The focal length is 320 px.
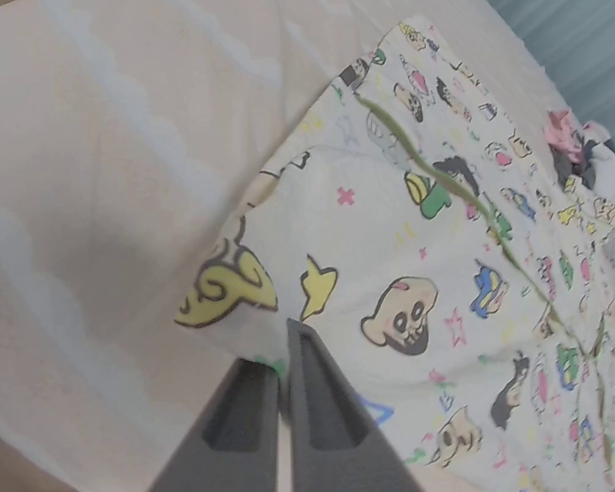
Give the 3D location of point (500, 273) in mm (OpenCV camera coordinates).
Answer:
(142, 26, 221)

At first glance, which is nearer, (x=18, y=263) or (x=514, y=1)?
(x=18, y=263)

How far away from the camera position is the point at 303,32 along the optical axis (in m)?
0.208

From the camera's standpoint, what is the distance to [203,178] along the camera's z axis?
0.438 feet

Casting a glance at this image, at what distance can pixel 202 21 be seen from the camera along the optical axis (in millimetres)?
157

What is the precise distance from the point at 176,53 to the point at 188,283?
12.4 centimetres

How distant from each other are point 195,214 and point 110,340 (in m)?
0.059

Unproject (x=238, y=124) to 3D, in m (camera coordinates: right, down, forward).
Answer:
(-0.035, -0.062, 0.151)

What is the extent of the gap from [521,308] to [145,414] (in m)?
0.256

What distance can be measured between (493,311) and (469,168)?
133 millimetres

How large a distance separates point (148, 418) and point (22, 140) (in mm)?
117

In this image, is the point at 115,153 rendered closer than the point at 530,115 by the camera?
Yes

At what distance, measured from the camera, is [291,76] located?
18.3cm

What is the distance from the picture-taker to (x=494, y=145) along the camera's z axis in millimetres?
329

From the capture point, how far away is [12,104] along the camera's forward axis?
91 mm

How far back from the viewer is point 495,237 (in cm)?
23.7

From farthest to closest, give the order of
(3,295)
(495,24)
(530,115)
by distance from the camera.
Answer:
1. (495,24)
2. (530,115)
3. (3,295)

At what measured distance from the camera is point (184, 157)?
13.1 centimetres

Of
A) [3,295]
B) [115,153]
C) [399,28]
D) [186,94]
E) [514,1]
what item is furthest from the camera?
[514,1]

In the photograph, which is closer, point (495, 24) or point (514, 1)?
point (495, 24)

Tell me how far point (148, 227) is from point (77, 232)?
0.090 ft

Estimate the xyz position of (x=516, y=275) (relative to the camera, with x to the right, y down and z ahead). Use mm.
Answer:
(169, 32, 237)

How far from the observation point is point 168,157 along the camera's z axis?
0.417 feet
